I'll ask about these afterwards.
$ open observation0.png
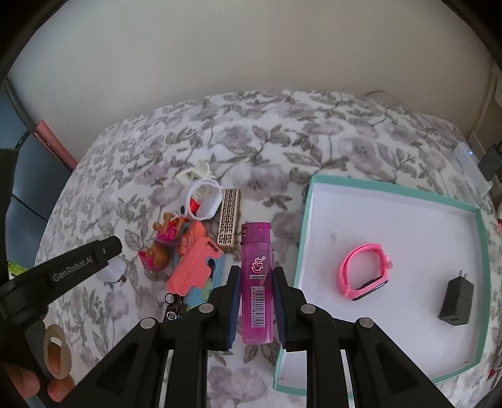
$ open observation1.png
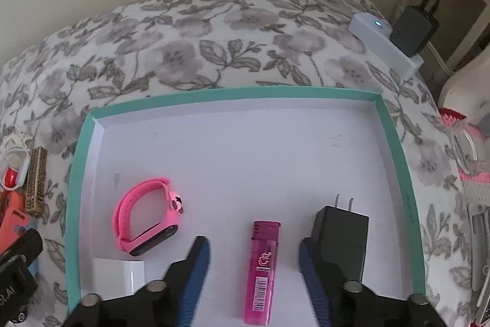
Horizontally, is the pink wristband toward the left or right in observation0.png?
right
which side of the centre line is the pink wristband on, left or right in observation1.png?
left
